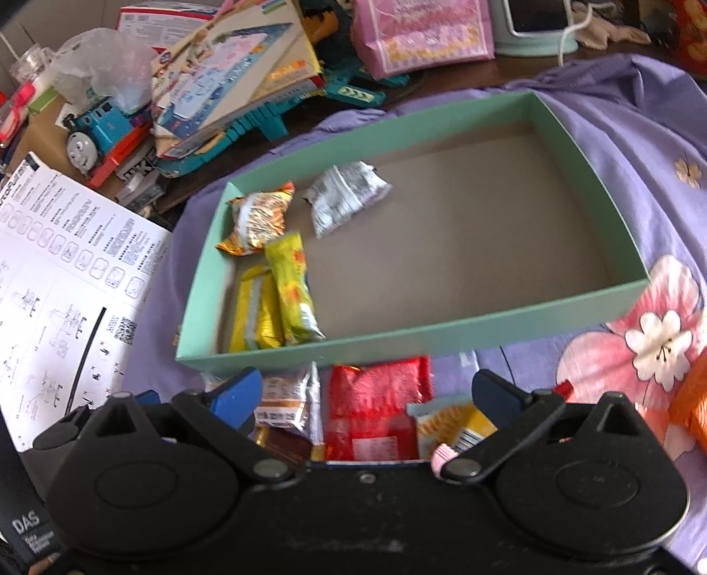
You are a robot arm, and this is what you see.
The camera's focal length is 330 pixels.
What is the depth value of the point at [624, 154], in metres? 0.248 metres
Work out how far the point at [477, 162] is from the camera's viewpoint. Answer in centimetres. 31.3 centimetres
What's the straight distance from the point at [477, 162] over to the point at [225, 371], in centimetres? 32.6 centimetres
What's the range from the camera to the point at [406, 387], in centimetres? 22.2 centimetres
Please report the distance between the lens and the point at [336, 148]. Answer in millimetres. 344 millimetres
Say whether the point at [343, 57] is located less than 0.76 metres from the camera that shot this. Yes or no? yes
